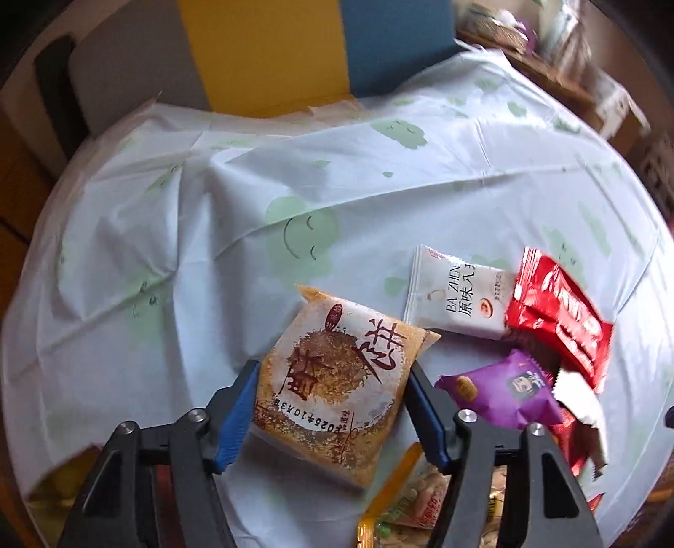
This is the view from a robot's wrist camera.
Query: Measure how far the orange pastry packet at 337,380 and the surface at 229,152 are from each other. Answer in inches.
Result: Best guess: 8.6 inches.
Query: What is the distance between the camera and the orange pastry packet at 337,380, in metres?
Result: I'd estimate 0.101 metres.
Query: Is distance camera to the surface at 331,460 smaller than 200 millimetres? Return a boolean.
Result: true
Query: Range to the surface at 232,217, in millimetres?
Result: Somewhere near 157 millimetres.
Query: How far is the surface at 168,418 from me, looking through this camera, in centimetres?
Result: It's 11.9 centimetres away.
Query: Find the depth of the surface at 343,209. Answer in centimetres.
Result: 15.7 centimetres, roughly.
